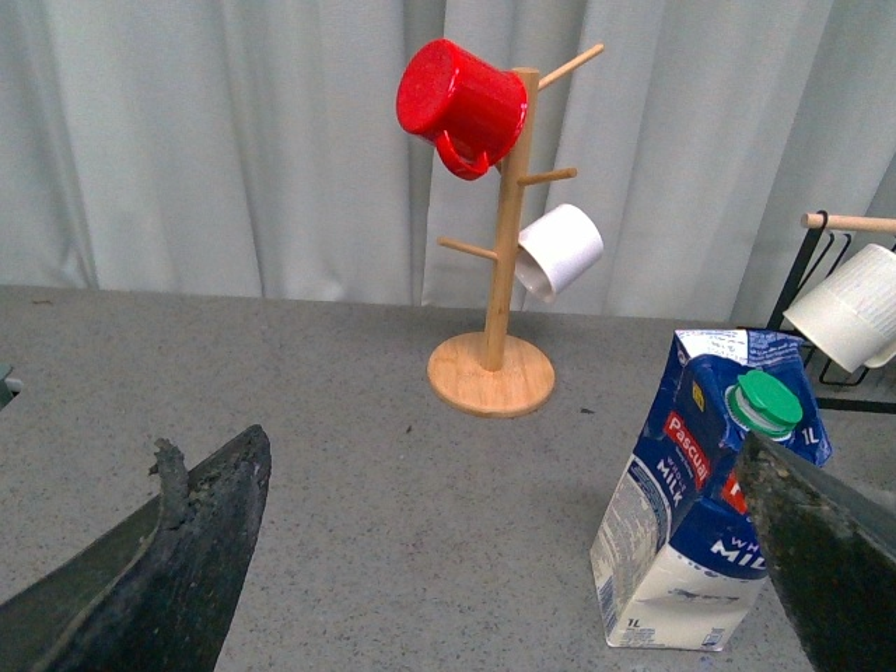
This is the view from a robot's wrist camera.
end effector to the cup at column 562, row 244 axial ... 39.3 centimeters.
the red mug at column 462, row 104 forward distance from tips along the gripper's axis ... 32.0 centimeters.
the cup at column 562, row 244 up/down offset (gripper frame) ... 10.3 centimeters down.
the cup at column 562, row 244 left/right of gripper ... Right.
